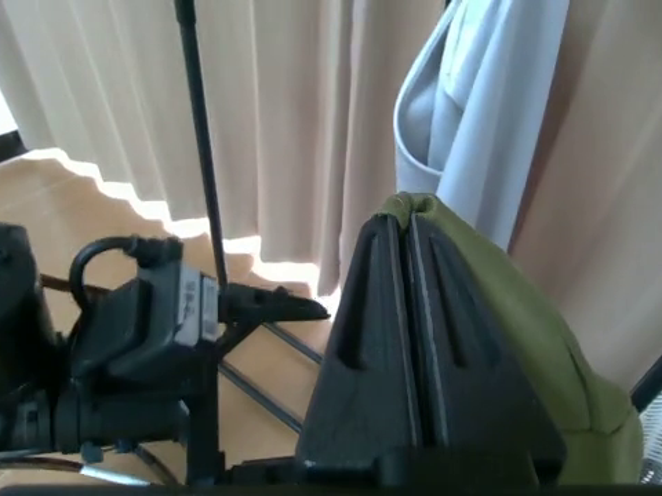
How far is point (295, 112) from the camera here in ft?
2.50

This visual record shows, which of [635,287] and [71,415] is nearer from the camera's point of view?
[71,415]

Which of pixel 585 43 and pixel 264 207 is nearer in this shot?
pixel 585 43

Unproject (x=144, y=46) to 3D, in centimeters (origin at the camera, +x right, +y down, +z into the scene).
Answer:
(-33.9, -37.0, 84.3)

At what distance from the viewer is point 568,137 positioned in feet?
1.88

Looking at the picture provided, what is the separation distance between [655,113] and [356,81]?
1.296 feet

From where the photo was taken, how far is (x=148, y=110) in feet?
3.07

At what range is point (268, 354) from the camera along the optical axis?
1020 mm

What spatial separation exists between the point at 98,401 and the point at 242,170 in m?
0.67

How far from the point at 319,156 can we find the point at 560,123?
405 mm

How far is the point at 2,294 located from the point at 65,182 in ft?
4.59

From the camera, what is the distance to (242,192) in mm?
968

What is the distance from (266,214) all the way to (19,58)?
0.71m

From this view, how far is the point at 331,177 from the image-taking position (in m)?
0.80

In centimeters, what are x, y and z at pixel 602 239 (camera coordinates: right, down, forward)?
(39.9, -1.3, 62.2)

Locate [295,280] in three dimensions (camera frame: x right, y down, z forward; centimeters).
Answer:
(-7.9, 7.7, 106.0)

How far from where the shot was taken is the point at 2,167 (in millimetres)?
1526

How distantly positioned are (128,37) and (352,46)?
46.2cm

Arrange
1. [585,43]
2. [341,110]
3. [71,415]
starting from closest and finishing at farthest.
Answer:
[71,415] < [585,43] < [341,110]

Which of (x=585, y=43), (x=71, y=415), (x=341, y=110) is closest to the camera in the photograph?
(x=71, y=415)

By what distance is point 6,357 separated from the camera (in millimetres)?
257

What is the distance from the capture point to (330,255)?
0.94m

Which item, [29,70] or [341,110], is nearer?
[341,110]
